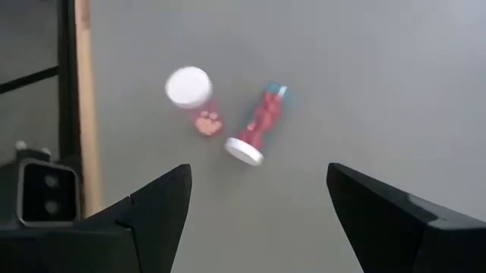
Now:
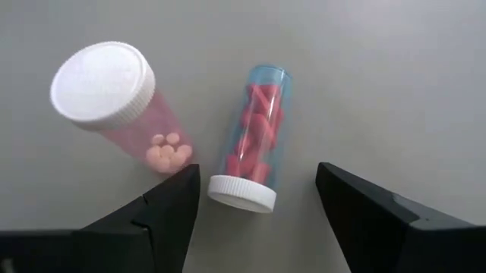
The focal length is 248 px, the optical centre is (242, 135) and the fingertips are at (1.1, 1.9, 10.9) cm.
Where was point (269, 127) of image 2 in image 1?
[269, 118]
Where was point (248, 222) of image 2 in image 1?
[245, 169]
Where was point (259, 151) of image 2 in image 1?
[258, 131]
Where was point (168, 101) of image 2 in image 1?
[215, 92]
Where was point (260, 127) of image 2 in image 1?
[263, 117]
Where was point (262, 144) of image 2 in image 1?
[262, 127]
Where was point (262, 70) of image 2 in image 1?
[274, 85]
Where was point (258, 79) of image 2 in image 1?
[270, 89]
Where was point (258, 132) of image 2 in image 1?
[261, 120]
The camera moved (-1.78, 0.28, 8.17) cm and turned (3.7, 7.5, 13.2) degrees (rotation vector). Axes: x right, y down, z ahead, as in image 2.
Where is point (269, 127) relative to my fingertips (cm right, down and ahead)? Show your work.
In image 1: (269, 118)
Lens distortion: small
Without the rotation = (269, 118) rotated by (-3.7, -7.5, -13.2) degrees = (234, 132)
Parallax in x = 234 - 269 = -35 px
Pixels from centre = 234 - 242 = -8 px
Depth = (focal length * move right - pixels from centre * move ahead) / parallax = (248 * (-1.78) - (-8) * 8.17) / (-35) = (-441.44 - (-65.36)) / (-35) = -376.08 / (-35) = 10.7 cm
Right of the camera = (x - centre x) * depth / focal length = (269 - 242) * 10.7 / 248 = 1.2 cm
Down from the camera = (y - centre y) * depth / focal length = (127 - 135) * 10.7 / 248 = -0.3 cm
Offset = (right, down, depth) - fingertips = (1.2, -0.3, 10.7) - (1.1, 1.9, 10.9) = (0.1, -2.2, -0.2) cm
Would the fingertips close on that exact spot? no
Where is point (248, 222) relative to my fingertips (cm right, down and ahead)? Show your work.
In image 1: (245, 169)
Lens distortion: small
Without the rotation = (245, 169) rotated by (-3.7, -7.5, -13.2) degrees = (222, 188)
Parallax in y = 188 - 222 = -34 px
Pixels from centre = 188 - 135 = 53 px
Depth = (focal length * move down - pixels from centre * move ahead) / parallax = (248 * 0.28 - 53 * 8.17) / (-34) = (69.44 - 433.01) / (-34) = -363.57 / (-34) = 10.7 cm
Right of the camera = (x - centre x) * depth / focal length = (248 - 242) * 10.7 / 248 = 0.3 cm
Down from the camera = (y - centre y) * depth / focal length = (222 - 135) * 10.7 / 248 = 3.8 cm
Offset = (right, down, depth) - fingertips = (0.3, 3.8, 10.7) - (1.1, 1.9, 10.9) = (-0.8, 1.9, -0.2) cm
Would the fingertips close on that exact spot? maybe
